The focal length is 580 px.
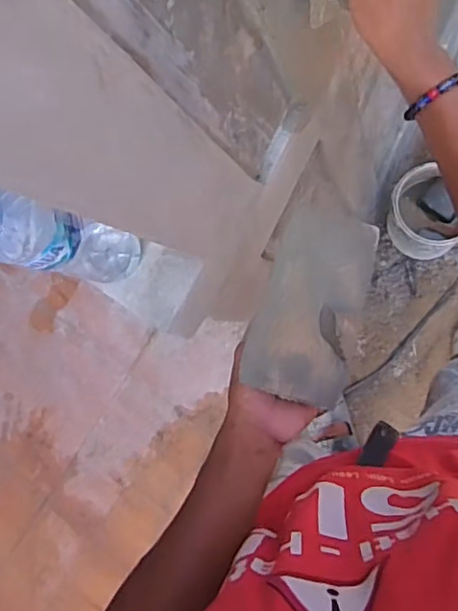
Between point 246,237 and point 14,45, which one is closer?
point 14,45

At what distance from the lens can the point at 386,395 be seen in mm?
1281

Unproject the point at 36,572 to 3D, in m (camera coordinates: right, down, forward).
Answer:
(-0.463, 0.645, 1.498)

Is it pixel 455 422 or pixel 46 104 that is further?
pixel 455 422

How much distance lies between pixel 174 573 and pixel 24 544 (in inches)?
47.21

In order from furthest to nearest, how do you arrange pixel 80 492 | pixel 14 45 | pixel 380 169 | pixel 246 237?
pixel 80 492
pixel 380 169
pixel 246 237
pixel 14 45

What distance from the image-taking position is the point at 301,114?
2.077ft

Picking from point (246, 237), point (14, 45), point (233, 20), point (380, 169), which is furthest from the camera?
point (380, 169)

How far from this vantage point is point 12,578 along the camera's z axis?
1513 mm

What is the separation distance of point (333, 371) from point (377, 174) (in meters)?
0.852

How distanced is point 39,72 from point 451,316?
3.747 feet

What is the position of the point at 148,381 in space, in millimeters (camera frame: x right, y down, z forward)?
(-193, 183, 1448)

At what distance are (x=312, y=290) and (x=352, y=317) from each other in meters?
0.041

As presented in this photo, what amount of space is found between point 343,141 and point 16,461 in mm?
1139

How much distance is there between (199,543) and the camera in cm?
46.6

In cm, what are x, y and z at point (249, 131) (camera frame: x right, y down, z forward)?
(2.1, -17.6, 56.6)

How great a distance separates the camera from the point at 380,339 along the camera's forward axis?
1316 millimetres

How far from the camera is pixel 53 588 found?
58.39 inches

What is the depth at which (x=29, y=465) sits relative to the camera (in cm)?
149.0

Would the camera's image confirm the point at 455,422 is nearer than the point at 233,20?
No

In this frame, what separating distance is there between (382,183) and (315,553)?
102.1 cm

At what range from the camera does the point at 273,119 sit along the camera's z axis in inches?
23.68

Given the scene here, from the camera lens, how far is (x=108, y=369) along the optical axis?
1463 mm
